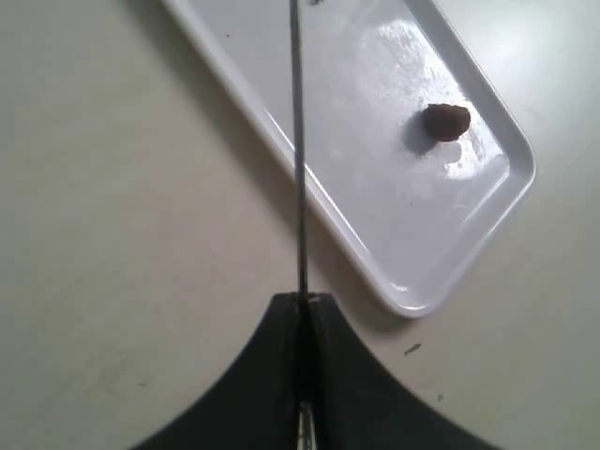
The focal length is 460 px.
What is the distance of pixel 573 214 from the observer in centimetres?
37.7

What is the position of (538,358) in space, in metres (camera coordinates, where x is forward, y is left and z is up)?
(0.317, -0.163, -0.105)

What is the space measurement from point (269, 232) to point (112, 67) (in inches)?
4.51

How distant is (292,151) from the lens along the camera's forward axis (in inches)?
10.41

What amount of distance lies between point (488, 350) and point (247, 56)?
0.777 ft

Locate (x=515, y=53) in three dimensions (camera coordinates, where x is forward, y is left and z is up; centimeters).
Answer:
(39.7, -18.5, 12.8)

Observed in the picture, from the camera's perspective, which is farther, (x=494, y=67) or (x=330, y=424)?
(x=494, y=67)

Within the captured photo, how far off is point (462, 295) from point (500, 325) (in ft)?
0.116

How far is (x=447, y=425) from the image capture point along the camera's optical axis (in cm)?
6.5

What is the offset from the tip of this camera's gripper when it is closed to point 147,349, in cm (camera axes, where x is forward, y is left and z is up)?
(8.7, 6.9, -3.3)

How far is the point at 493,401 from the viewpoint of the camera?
0.951ft

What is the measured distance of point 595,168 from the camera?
1.341ft

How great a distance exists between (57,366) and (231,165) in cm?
12.1

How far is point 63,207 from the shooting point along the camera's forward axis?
0.206 meters

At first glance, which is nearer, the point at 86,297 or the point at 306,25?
the point at 86,297

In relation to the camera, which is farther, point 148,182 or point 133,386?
point 148,182

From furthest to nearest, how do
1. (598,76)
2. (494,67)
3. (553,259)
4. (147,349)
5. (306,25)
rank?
(598,76)
(494,67)
(553,259)
(306,25)
(147,349)

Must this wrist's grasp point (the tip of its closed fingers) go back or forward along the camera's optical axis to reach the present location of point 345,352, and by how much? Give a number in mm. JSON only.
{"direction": "back", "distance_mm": 33}

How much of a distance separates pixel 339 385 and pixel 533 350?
0.966ft

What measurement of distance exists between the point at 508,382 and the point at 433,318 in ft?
0.228

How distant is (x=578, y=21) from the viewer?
461mm

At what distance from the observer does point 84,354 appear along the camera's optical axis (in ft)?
0.640

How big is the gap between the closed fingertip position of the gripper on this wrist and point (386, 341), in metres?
0.160

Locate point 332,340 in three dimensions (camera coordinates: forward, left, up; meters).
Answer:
(0.090, -0.007, -0.027)

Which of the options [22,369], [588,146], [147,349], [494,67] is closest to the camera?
[22,369]

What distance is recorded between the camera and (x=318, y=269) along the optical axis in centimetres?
25.6

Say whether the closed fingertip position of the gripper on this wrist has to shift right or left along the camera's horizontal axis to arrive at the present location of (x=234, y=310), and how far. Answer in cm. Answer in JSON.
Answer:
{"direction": "left", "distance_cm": 3.3}
